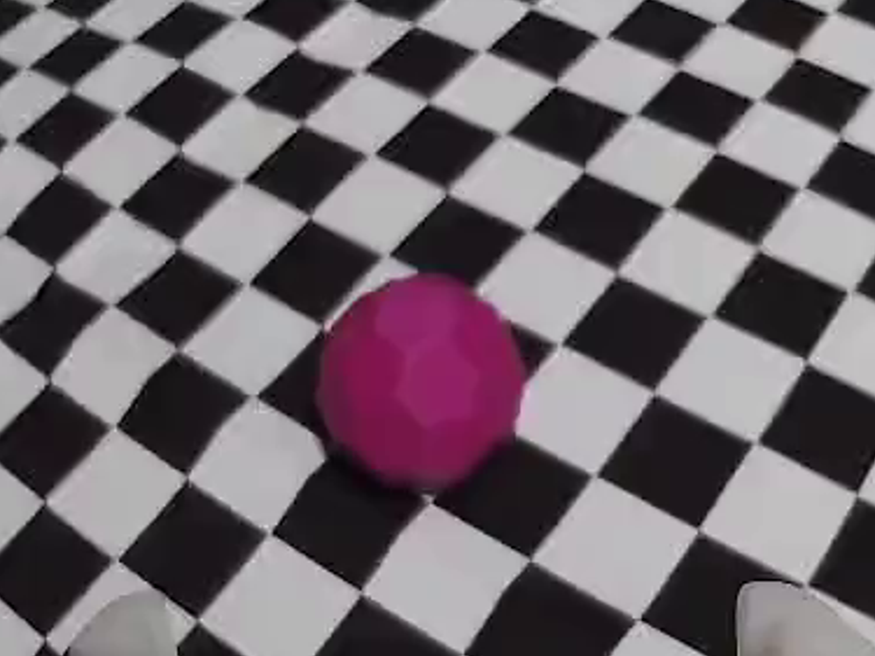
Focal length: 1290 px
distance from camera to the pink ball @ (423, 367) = 19 centimetres.
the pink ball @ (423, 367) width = 3 centimetres.
